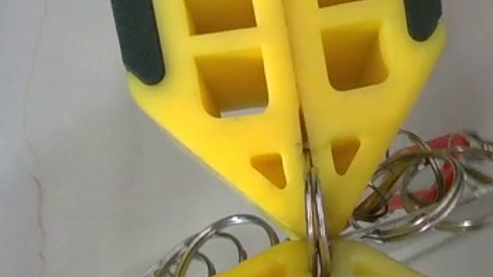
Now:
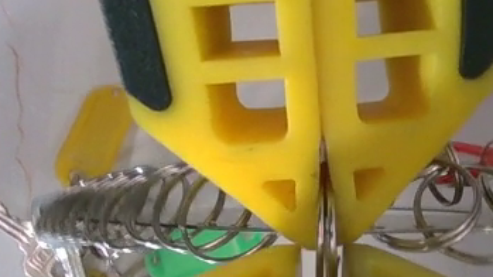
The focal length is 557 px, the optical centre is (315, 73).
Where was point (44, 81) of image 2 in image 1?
[65, 208]
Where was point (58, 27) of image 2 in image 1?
[79, 157]
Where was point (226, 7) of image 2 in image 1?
moved
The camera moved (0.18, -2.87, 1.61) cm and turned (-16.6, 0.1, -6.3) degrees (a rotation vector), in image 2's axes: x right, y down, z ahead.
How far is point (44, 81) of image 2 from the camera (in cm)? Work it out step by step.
Match in image 1: (65, 208)
Lens distortion: small
With the camera's turn undone = (65, 208) rotated by (16.6, -0.1, 6.3) degrees = (65, 17)
Disparity in y = 17 - 81 = -64 px
Pixels from centre = 17 - 73 = -56 px
Depth = (focal length · move down - pixels from centre · move ahead) / disparity = (557 · (-2.87) - (-56) · 1.61) / (-64) = (-1598.59 - (-90.16)) / (-64) = -1508.43 / (-64) = 23.6 cm
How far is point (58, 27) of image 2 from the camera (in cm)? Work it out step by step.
Match in image 1: (79, 157)
Lens distortion: small
With the camera's turn undone = (79, 157) rotated by (16.6, -0.1, 6.3) degrees = (78, -32)
Disparity in y = -32 - 27 = -59 px
Pixels from centre = -32 - 73 = -105 px
Depth = (focal length · move down - pixels from centre · move ahead) / disparity = (557 · (-2.87) - (-105) · 1.61) / (-59) = (-1598.59 - (-169.05)) / (-59) = -1429.54 / (-59) = 24.2 cm
